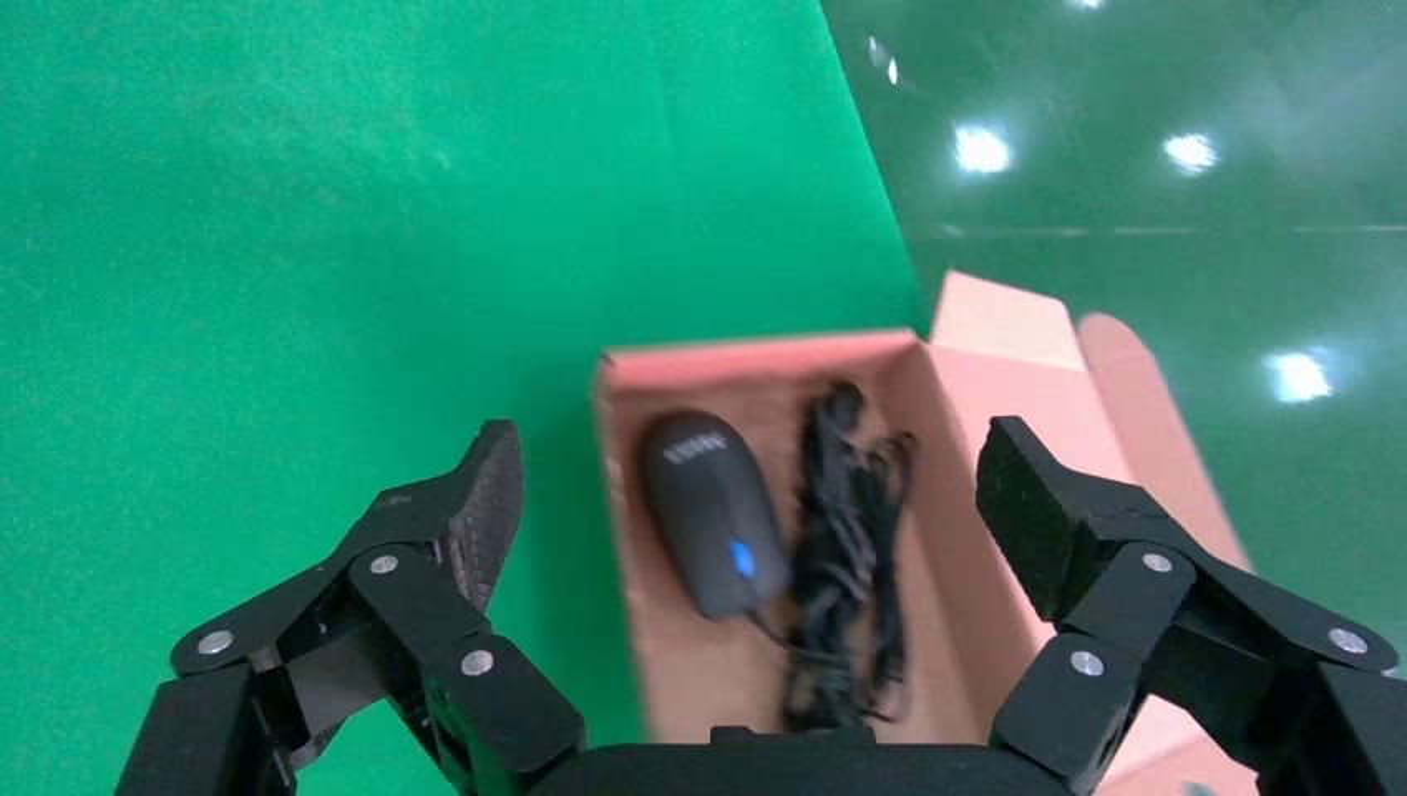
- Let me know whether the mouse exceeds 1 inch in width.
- Yes.
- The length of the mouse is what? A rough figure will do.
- 4 inches.
